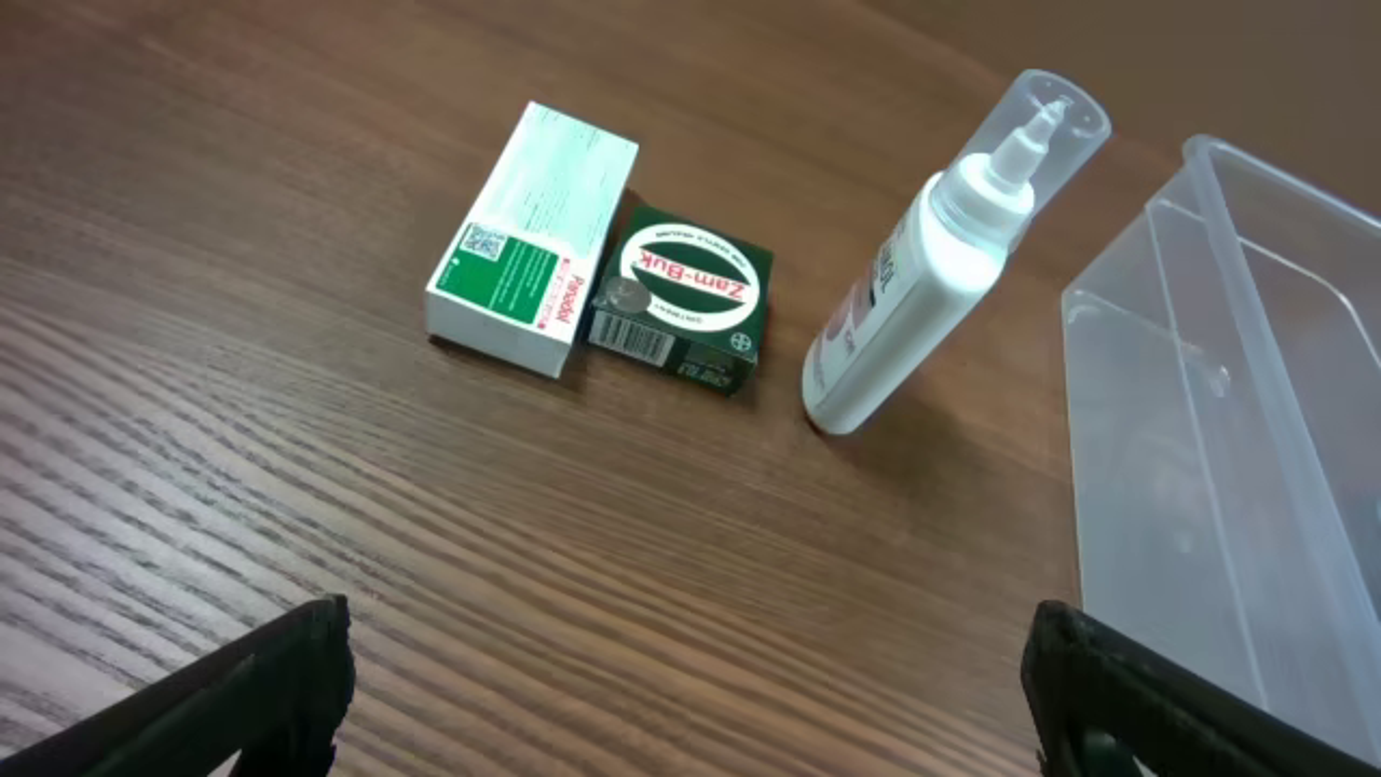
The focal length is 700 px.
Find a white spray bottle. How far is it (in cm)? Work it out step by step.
Position in the image: (933, 273)
Edge pixels: (814, 422), (1073, 87)
Size in the image = √((1073 − 814)² + (422 − 87)²) = 423 px
True size ≈ 13.9 cm
Distance = focal length × true size ÷ size in the image = 700 × 13.9 ÷ 423 = 23.0 cm
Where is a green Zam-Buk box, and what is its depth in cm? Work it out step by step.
Position in the image: (682, 288)
Edge pixels: (605, 269), (762, 328)
Size in the image = √((762 − 605)² + (328 − 269)²) = 168 px
True size ≈ 6.3 cm
Distance = focal length × true size ÷ size in the image = 700 × 6.3 ÷ 168 = 26.2 cm
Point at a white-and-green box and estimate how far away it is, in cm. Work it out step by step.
Position in the image: (510, 281)
Edge pixels: (469, 213), (599, 260)
Size in the image = √((599 − 469)² + (260 − 213)²) = 138 px
True size ≈ 4.9 cm
Distance = focal length × true size ÷ size in the image = 700 × 4.9 ÷ 138 = 24.9 cm
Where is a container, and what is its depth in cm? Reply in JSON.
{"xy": [1224, 303], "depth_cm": 25.5}
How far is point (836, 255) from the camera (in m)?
0.349
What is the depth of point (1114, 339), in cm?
31.9
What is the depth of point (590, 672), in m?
0.204
